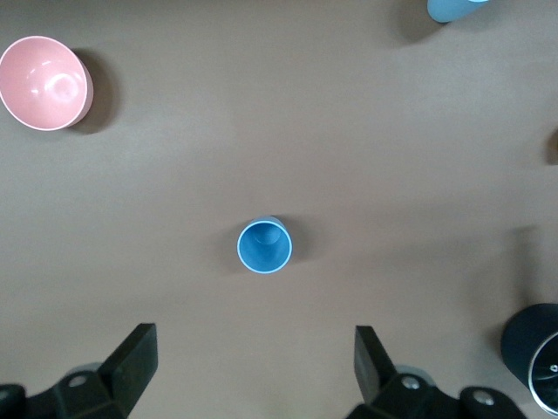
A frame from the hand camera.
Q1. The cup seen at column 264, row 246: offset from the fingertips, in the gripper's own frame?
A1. left 0.014 m; down 0.050 m; forward 0.414 m

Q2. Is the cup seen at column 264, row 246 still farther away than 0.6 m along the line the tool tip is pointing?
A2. no

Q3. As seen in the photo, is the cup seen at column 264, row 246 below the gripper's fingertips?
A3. no

